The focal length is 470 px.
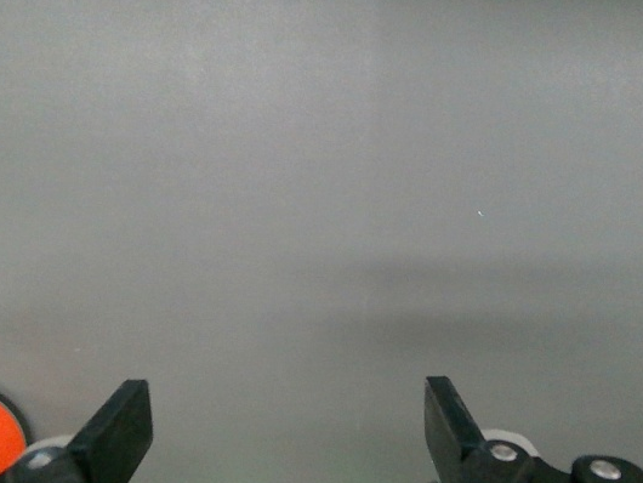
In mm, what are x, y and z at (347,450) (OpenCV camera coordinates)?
(36, 286, 646)

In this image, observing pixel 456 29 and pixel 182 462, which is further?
pixel 182 462

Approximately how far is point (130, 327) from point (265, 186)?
0.837 ft

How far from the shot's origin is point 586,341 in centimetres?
61.3

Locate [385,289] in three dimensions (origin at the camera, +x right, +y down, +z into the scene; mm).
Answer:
(80, 60, 597)

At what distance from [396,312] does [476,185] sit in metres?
0.187

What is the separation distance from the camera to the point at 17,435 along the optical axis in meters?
0.614

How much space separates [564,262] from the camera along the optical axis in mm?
590

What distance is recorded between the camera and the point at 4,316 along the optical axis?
60.5 centimetres

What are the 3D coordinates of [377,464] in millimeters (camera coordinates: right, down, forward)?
(78, 306, 651)

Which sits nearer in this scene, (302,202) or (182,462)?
(302,202)

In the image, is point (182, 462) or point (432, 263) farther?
point (182, 462)

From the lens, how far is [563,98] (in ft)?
1.793

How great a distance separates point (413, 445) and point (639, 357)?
0.320 meters

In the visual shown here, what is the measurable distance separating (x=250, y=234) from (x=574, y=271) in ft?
1.344

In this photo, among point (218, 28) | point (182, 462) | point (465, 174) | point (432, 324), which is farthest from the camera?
point (182, 462)

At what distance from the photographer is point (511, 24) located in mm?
528

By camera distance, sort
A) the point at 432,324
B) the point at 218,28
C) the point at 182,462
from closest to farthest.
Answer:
1. the point at 218,28
2. the point at 432,324
3. the point at 182,462

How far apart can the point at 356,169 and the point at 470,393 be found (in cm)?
33.4

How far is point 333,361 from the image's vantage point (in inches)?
24.32

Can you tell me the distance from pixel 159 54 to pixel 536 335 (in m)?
0.581

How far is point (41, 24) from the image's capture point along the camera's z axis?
0.529 metres

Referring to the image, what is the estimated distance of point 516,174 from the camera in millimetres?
567
